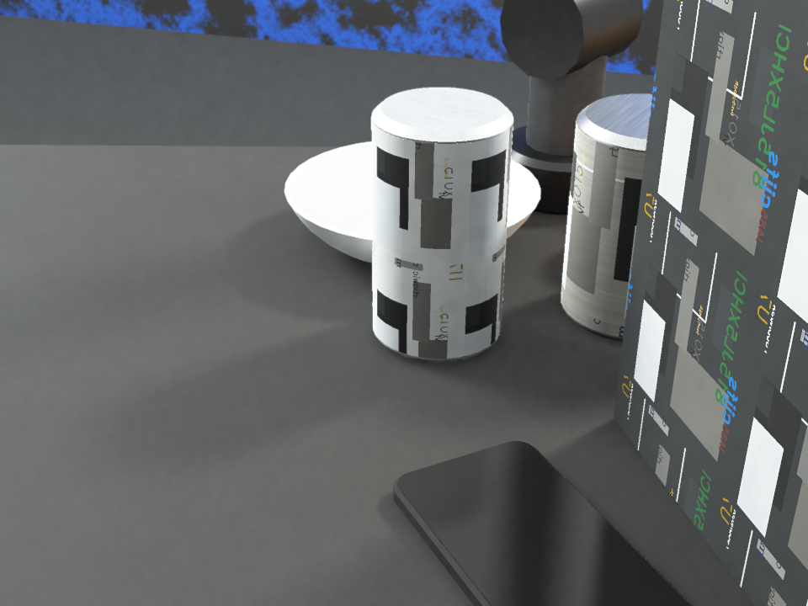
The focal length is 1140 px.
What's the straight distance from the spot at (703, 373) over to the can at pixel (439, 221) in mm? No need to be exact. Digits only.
146
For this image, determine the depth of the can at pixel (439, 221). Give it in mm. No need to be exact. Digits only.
523
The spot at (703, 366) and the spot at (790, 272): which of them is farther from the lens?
spot at (703, 366)
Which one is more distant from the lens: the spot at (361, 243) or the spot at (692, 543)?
spot at (361, 243)
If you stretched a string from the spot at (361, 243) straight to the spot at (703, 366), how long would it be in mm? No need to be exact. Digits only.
229
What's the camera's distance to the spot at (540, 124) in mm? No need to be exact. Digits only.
709
